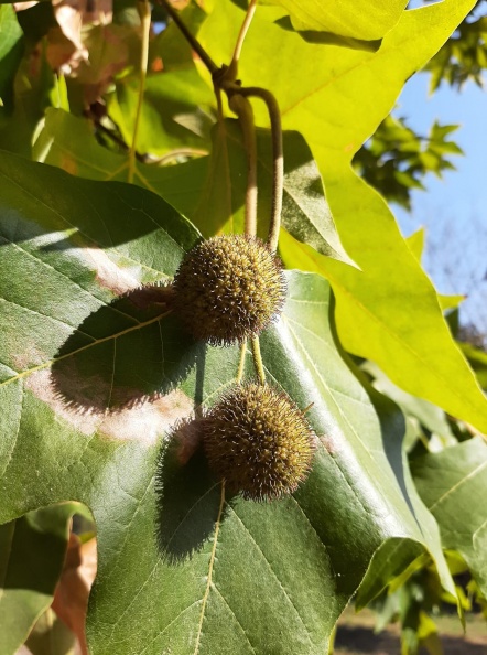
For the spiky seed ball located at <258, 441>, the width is 1.1 in.
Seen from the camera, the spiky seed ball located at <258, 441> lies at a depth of 9.9 in.
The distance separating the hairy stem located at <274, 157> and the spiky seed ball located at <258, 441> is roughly 3.1 in.
